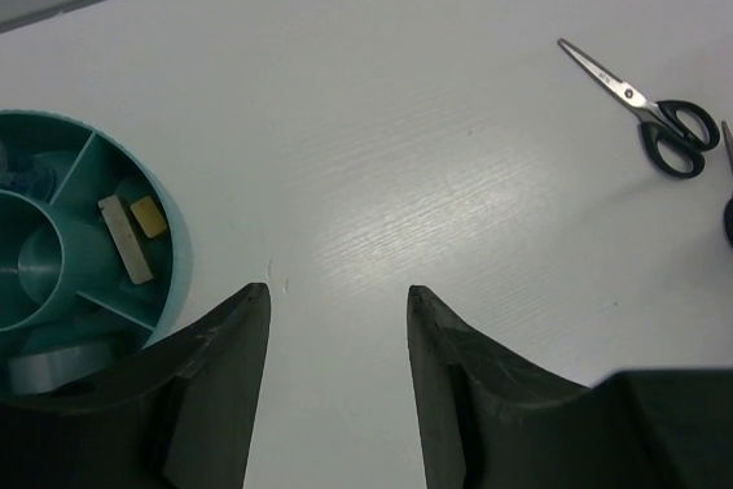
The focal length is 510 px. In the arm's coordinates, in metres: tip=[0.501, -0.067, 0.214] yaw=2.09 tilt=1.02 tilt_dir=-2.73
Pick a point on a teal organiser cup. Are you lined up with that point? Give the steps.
Teal organiser cup: at (17, 257)
Going straight down, the gripper lands at: (297, 300)
Error right in the picture ≈ -0.165 m
Error up in the picture ≈ 0.025 m
Picture right, in the arm's axes = (cos(yaw), sin(yaw)) = (cos(2.09), sin(2.09)) = (-0.496, 0.868)
Picture up, in the arm's axes = (-sin(yaw), cos(yaw)) = (-0.868, -0.496)
Move = error right × picture right + error up × picture up = -0.165 × (-0.496, 0.868) + 0.025 × (-0.868, -0.496) = (0.060, -0.156) m
New position = tip + move = (0.501, -0.067) + (0.060, -0.156) = (0.561, -0.223) m
Length of the move = √(0.060² + (-0.156)²) = 0.167 m
Lined up (within 0.02 m)? 0.167 ≥ 0.02, so no
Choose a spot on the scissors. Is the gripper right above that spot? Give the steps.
Scissors: at (661, 127)
Going straight down, the gripper lands at: (297, 300)
Error right in the picture ≈ 0.291 m
Error up in the picture ≈ 0.136 m
Picture right, in the arm's axes = (cos(yaw), sin(yaw)) = (cos(2.09), sin(2.09)) = (-0.496, 0.868)
Picture up, in the arm's axes = (-sin(yaw), cos(yaw)) = (-0.868, -0.496)
Move = error right × picture right + error up × picture up = 0.291 × (-0.496, 0.868) + 0.136 × (-0.868, -0.496) = (-0.262, 0.185) m
New position = tip + move = (0.501, -0.067) + (-0.262, 0.185) = (0.239, 0.118) m
Length of the move = √((-0.262)² + 0.185²) = 0.321 m
Lined up (within 0.02 m)? 0.321 ≥ 0.02, so no
